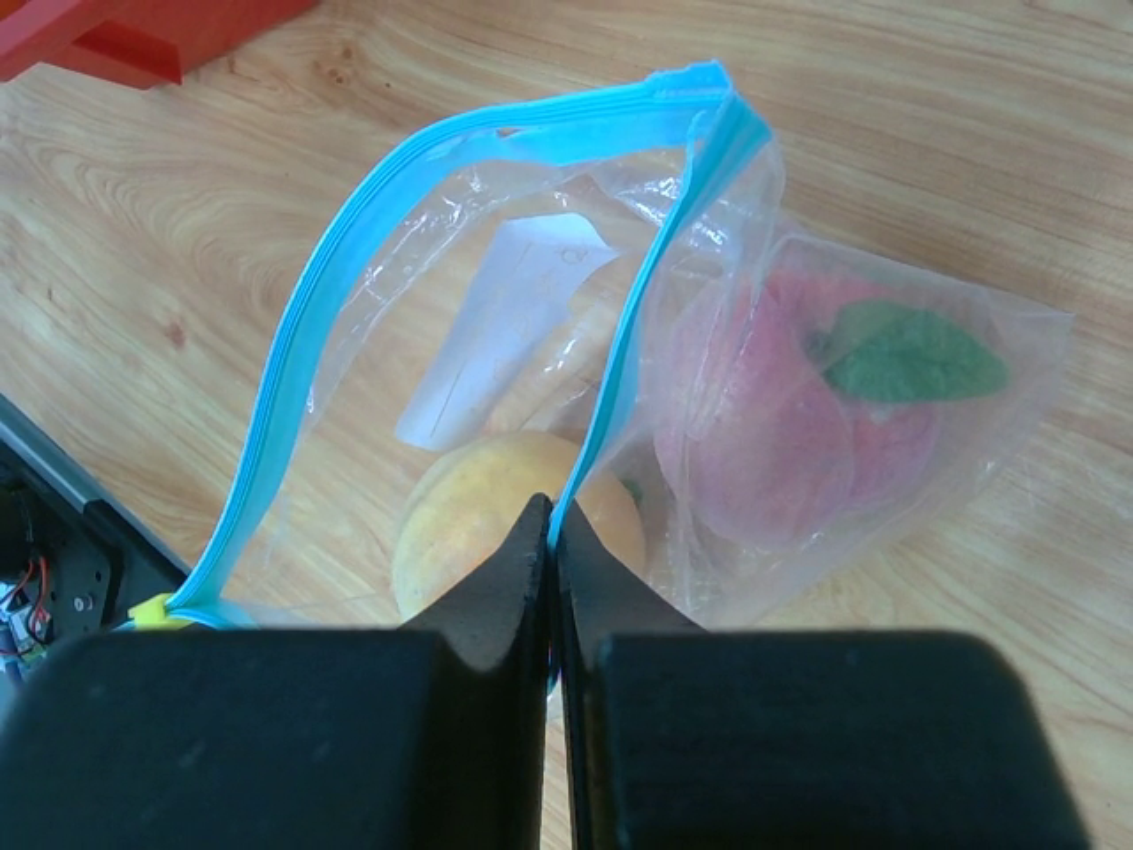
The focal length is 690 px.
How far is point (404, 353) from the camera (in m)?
0.294
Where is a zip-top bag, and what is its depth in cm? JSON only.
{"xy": [560, 301], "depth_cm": 25.4}
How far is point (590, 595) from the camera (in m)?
0.090
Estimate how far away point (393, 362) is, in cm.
29.7
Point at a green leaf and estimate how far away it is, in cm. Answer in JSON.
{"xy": [887, 353], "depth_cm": 20.1}
